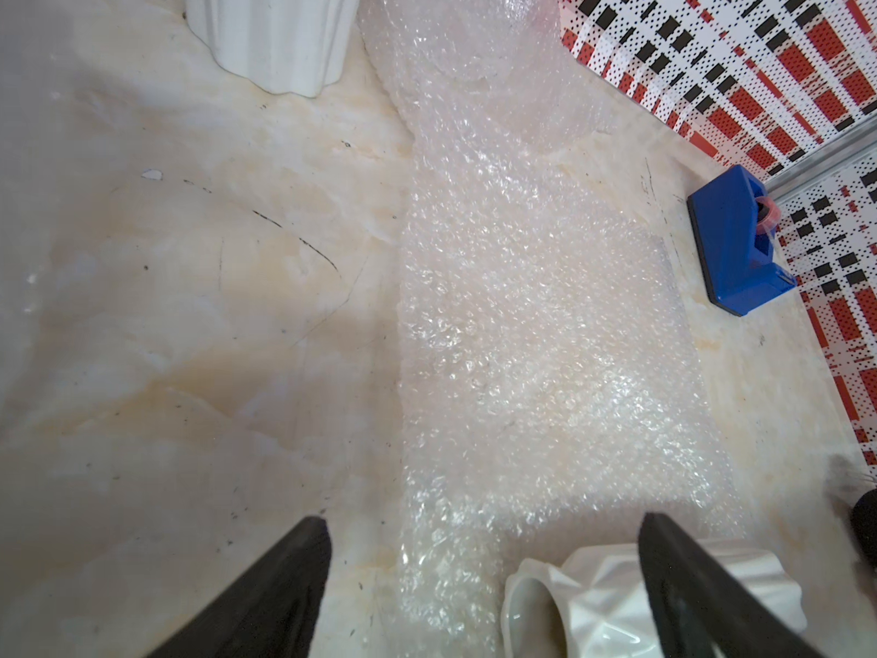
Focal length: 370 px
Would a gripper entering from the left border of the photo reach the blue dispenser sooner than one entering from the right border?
no

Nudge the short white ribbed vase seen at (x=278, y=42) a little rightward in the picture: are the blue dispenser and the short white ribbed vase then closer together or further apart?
closer together

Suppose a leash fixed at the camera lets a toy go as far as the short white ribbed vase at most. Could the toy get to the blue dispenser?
no

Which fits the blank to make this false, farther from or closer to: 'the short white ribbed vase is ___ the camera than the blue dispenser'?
farther from

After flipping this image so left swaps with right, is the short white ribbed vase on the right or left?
right

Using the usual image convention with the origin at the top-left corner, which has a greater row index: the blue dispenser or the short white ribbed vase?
the blue dispenser

